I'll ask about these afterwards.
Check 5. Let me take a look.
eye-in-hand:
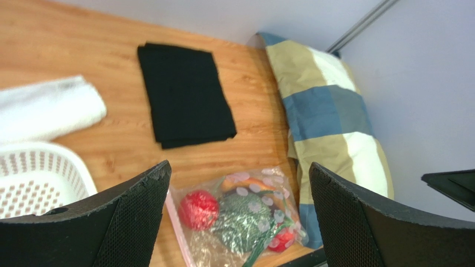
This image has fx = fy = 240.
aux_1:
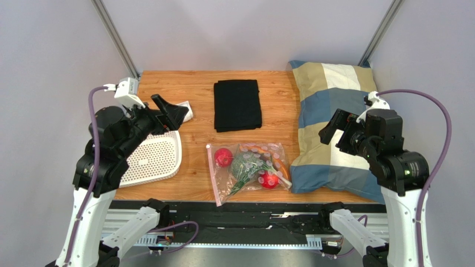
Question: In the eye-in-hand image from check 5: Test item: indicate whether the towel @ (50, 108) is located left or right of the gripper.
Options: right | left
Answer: left

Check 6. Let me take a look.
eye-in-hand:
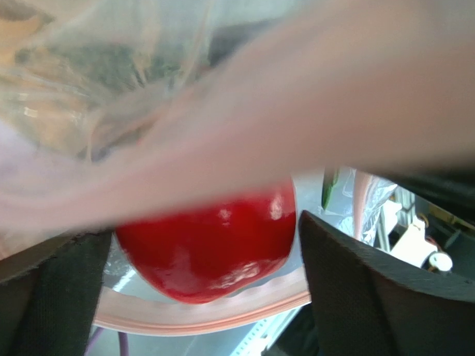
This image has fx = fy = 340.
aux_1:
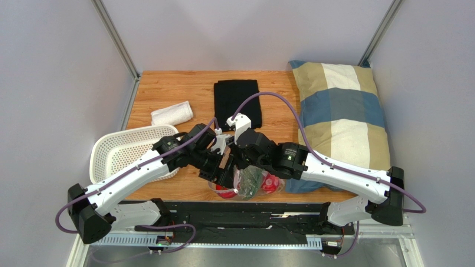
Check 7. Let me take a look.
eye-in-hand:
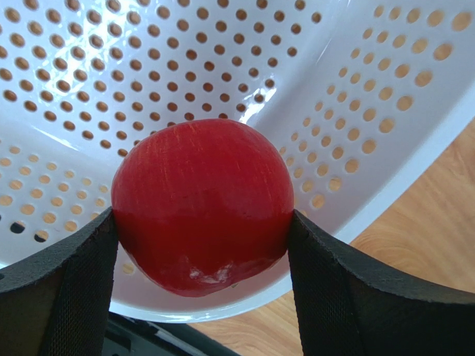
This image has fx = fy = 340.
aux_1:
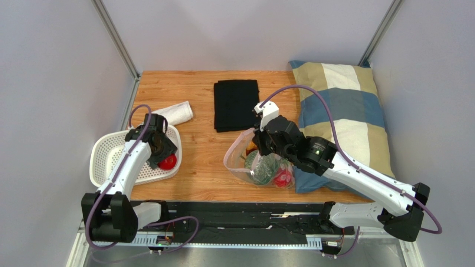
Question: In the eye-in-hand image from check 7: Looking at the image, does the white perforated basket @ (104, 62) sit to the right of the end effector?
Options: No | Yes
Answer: No

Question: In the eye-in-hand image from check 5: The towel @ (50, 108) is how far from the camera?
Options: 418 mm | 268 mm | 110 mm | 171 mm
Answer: 418 mm

